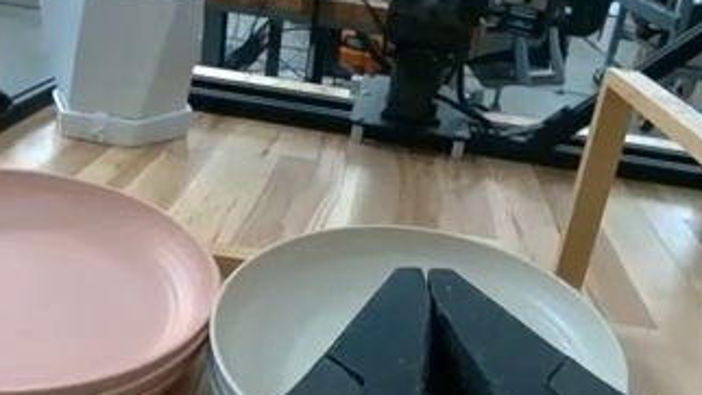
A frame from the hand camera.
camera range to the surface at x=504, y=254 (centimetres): 42.0
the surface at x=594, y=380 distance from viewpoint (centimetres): 6.9
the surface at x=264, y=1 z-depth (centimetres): 170.0
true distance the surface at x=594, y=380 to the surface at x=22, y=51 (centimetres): 417.6
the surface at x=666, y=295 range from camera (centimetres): 52.0
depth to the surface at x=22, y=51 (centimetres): 376.6
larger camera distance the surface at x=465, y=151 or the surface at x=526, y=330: surface at x=465, y=151
